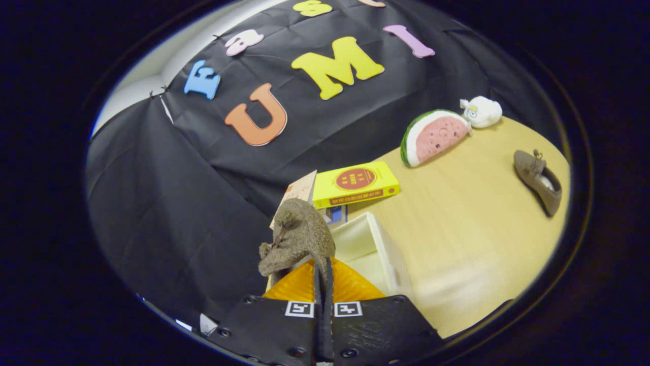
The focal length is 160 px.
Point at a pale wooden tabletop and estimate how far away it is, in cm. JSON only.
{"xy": [456, 223], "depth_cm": 27.8}
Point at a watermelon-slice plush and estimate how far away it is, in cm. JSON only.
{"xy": [434, 136], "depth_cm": 44.1}
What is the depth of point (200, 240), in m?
0.610
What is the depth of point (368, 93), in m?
0.641
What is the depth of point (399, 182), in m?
0.527
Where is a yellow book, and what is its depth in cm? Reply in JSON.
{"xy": [355, 184], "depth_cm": 50.4}
